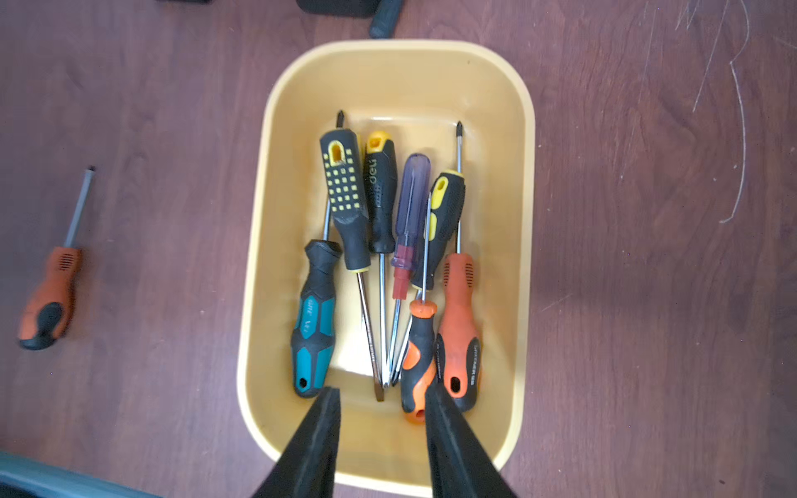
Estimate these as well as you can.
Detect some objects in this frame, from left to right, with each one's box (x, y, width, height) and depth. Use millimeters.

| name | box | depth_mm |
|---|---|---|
| yellow plastic bin | [237, 40, 298, 456] | 207 |
| black plastic object | [291, 240, 51, 158] | 196 |
| black plastic object | [320, 129, 51, 143] | 184 |
| black plastic object | [364, 135, 34, 119] | 206 |
| black plastic object | [369, 0, 34, 39] | 235 |
| purple transparent screwdriver | [388, 154, 43, 231] | 210 |
| orange black screwdriver | [401, 196, 36, 227] | 192 |
| black plastic object | [411, 170, 54, 120] | 197 |
| orange black screwdriver | [435, 122, 47, 290] | 188 |

